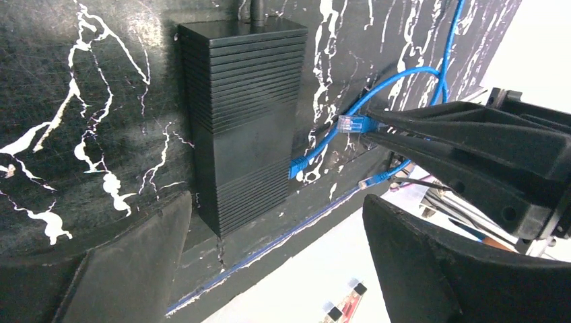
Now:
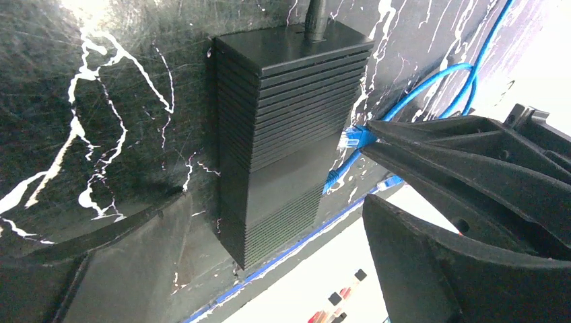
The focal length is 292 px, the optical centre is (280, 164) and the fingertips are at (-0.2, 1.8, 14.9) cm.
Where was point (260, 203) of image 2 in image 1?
[227, 167]
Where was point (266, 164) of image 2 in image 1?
[227, 128]
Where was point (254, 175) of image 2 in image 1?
[217, 137]
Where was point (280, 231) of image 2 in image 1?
[252, 202]
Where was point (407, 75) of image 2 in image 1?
[363, 72]
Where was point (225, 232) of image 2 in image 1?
[203, 205]
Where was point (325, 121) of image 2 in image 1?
[277, 95]
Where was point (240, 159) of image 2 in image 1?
[204, 123]
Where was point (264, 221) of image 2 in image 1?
[233, 186]
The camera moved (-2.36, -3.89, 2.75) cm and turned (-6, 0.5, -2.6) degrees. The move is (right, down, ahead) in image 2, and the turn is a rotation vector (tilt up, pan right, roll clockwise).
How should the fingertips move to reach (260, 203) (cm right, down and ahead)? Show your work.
Match in image 1: (227, 167)
Lens distortion: small
Without the rotation = (227, 167) rotated by (6, -0.5, 2.6) degrees = (225, 134)
Shift in y = 134 − 203 = -69 px
Pixels from centre = 134 − 164 = -30 px
Depth = (focal length × move down − pixels from centre × move ahead) / shift = (292 × (-3.89) − (-30) × 2.75) / (-69) = (-1135.88 − (-82.5)) / (-69) = -1053.38 / (-69) = 15.3 cm
Right of the camera = (x − centre x) × depth / focal length = (260 − 280) × 15.3 / 292 = -1.0 cm
Down from the camera = (y − centre y) × depth / focal length = (203 − 164) × 15.3 / 292 = 2.0 cm
Offset = (right, down, depth) − fingertips = (-1.0, 2.0, 15.3) − (-0.2, 1.8, 14.9) = (-0.8, 0.2, 0.4) cm
Between the fingers? yes
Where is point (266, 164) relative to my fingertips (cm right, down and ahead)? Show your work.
Match in image 1: (227, 128)
Lens distortion: small
Without the rotation = (227, 128) rotated by (6, -0.5, 2.6) degrees = (226, 94)
Shift in y = 94 − 164 = -70 px
Pixels from centre = 94 − 164 = -70 px
Depth = (focal length × move down − pixels from centre × move ahead) / shift = (292 × (-3.89) − (-70) × 2.75) / (-70) = (-1135.88 − (-192.5)) / (-70) = -943.38 / (-70) = 13.5 cm
Right of the camera = (x − centre x) × depth / focal length = (266 − 280) × 13.5 / 292 = -0.6 cm
Down from the camera = (y − centre y) × depth / focal length = (164 − 164) × 13.5 / 292 = 0.0 cm
Offset = (right, down, depth) − fingertips = (-0.6, 0.0, 13.5) − (-0.2, 1.8, 14.9) = (-0.4, -1.8, -1.4) cm
Between the fingers? no
